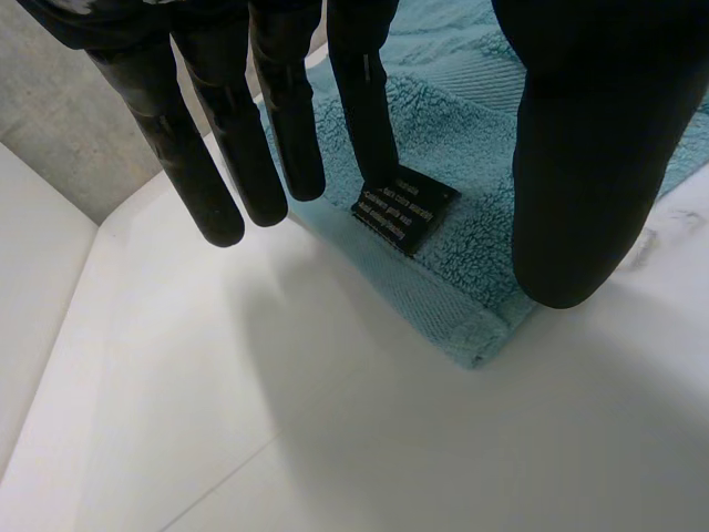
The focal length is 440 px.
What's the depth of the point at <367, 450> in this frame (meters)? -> The point at <367, 450> lies at roughly 0.109 meters from the camera.
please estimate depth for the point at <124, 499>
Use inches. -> The camera is separated from the point at <124, 499> by 6.0 inches.
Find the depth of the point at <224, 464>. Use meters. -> The camera is separated from the point at <224, 464> by 0.135 meters.
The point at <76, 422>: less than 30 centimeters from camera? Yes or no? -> yes
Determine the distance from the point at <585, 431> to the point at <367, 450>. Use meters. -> The straight-line distance between the point at <585, 431> and the point at <367, 450> is 0.051 meters.
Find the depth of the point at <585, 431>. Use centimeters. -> The camera sees the point at <585, 431> at a depth of 8.4 centimeters.
